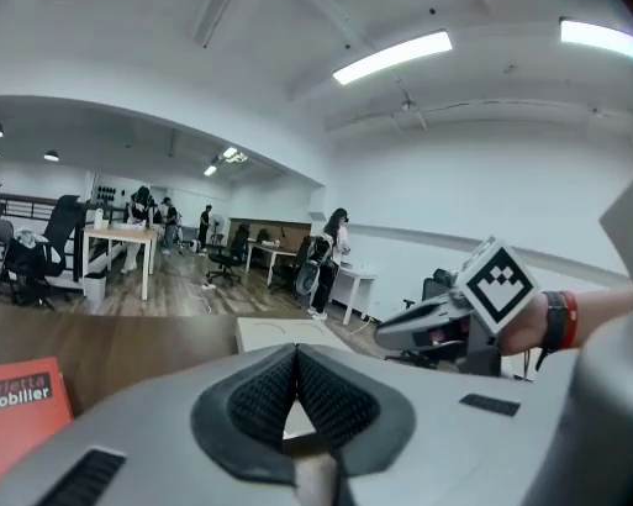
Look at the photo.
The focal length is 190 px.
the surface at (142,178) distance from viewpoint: 3.80 m
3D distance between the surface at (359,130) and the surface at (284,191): 2.27 m
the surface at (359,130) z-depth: 2.92 m
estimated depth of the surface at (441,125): 2.14 m
